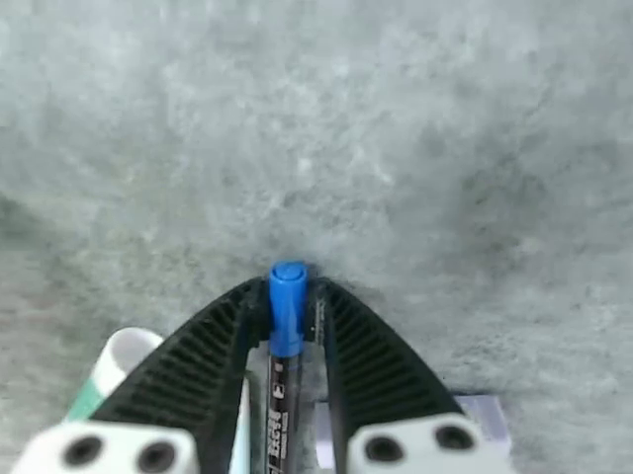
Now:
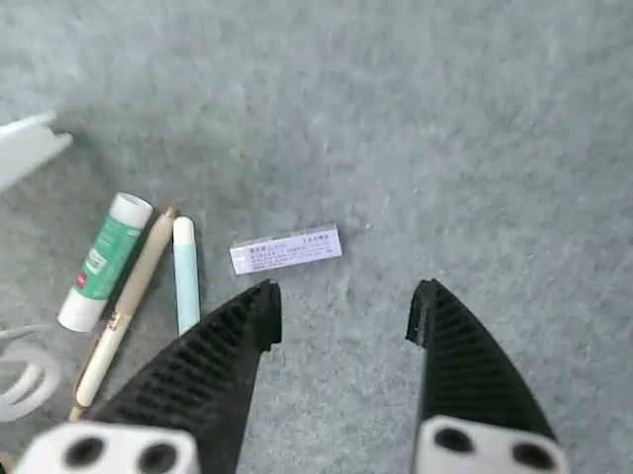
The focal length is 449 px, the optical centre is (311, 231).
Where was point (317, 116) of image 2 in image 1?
[529, 234]
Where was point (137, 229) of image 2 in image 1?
hidden
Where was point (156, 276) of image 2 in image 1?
hidden
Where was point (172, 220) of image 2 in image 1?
hidden
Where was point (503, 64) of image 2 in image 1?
out of view
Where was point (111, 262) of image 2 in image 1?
hidden
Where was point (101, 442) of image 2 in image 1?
on the gripper
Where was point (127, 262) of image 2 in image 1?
hidden
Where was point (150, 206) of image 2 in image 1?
hidden
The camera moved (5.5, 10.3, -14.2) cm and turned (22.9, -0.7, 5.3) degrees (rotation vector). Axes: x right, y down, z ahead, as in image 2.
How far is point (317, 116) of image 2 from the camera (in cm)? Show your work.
Match in image 1: (529, 234)
Lens distortion: small
Corrected for the turn = (529, 234) rotated by (-22.9, 0.7, -5.3) degrees = (561, 401)
Parallax in y = 401 - 116 = 285 px
Pixels from centre = 401 - 231 = 170 px
Depth = (focal length * move down - pixels from centre * move ahead) / parallax = (449 * 10.3 - 170 * (-14.2)) / 285 = (4624.7 - (-2414)) / 285 = 7038.7 / 285 = 24.7 cm
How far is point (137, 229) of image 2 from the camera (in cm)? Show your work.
Match in image 1: hidden, so can't triangulate
Estimated depth: about 24.4 cm
